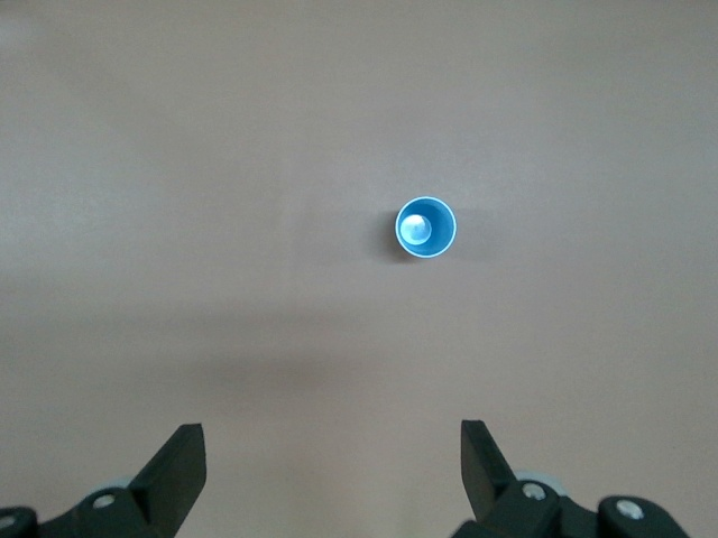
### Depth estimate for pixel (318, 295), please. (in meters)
0.673

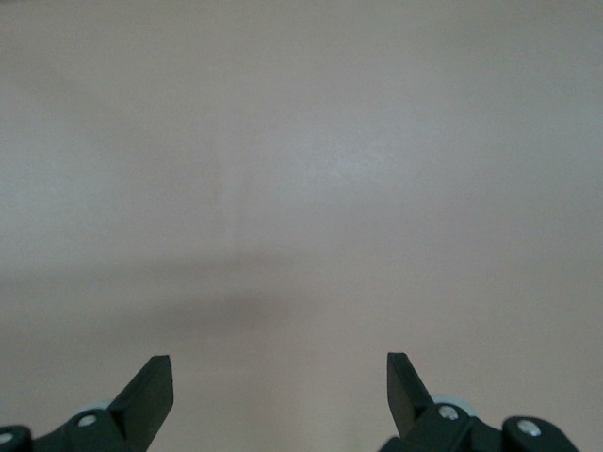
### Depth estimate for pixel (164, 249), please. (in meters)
0.639

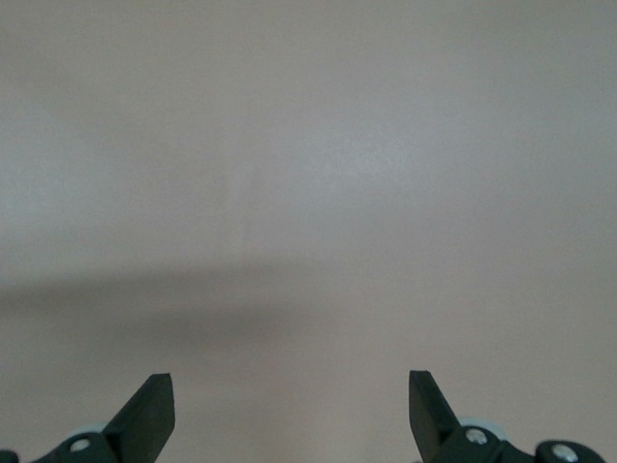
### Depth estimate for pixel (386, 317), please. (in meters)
0.652

